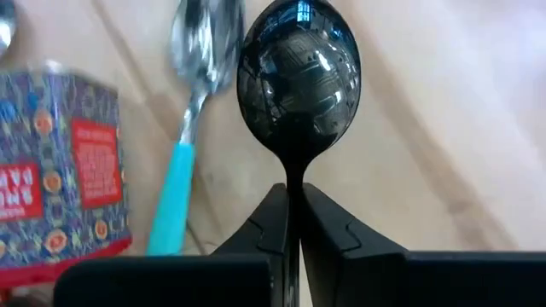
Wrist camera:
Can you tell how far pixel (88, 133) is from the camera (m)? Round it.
0.12 m.
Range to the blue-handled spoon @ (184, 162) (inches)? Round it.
5 in.
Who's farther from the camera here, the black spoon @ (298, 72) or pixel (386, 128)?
Pixel (386, 128).
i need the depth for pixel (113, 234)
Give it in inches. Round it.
5 in.
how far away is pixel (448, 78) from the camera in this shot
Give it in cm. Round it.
14 cm.
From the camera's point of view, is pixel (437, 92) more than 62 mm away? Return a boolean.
True
